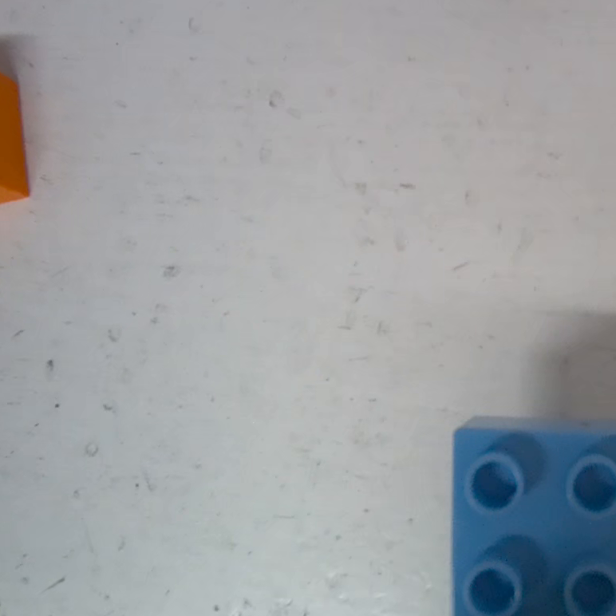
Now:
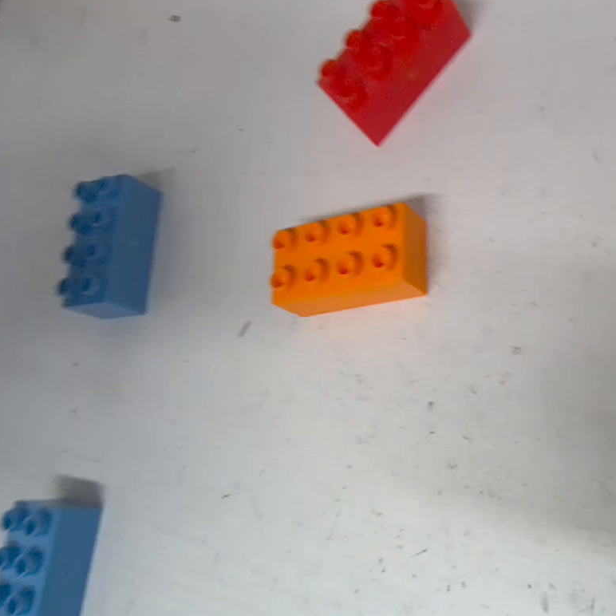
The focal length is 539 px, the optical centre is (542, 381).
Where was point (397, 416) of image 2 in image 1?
[2, 387]
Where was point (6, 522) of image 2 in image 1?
out of view
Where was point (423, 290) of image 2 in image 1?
[17, 188]
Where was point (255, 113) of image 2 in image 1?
out of view
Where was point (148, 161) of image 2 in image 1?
out of view
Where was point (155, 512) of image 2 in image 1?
out of view
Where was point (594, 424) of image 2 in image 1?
[289, 368]
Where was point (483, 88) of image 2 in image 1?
out of view
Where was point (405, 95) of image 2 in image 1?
out of view
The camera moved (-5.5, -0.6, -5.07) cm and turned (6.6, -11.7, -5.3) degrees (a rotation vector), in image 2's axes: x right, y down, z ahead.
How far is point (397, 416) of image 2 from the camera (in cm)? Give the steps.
In image 1: (2, 387)
Lens distortion: small
Without the rotation = (2, 387) rotated by (-6.6, 11.7, 5.3) degrees = (185, 406)
Disparity in x = 185 - 397 = -212 px
Pixels from centre = 185 - 542 = -357 px
Depth = (focal length × move right - pixels from centre × move ahead) / disparity = (539 × (-5.5) - (-357) × (-5.07)) / (-212) = (-2964.5 - 1809.99) / (-212) = -4774.49 / (-212) = 22.5 cm
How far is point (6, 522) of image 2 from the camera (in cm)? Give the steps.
In image 1: out of view, so can't triangulate
Depth ≈ 24.9 cm
